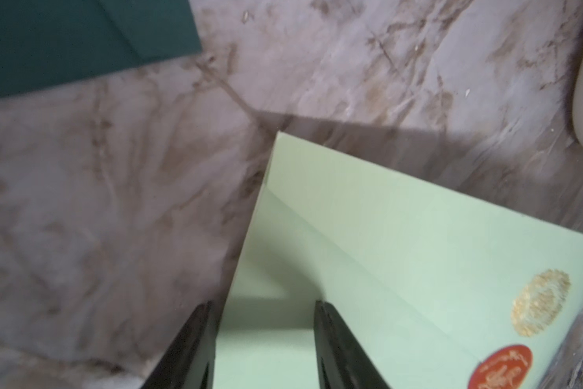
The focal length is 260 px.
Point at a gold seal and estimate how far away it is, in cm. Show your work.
Position in the image: (536, 306)
Opposite edges: (516, 331), (564, 272)
Span in pixels = √((564 − 516)² + (331 − 272)²) = 76 px
True span ≈ 4.5 cm
Distance from the camera = focal length × true span ÷ span in pixels = 260 × 4.5 ÷ 76 = 15.4 cm
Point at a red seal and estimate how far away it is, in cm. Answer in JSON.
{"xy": [497, 376], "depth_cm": 14.7}
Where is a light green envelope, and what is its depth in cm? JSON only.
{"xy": [421, 260], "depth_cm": 11.6}
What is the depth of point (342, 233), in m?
0.104
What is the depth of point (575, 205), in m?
0.170
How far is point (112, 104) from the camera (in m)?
0.073
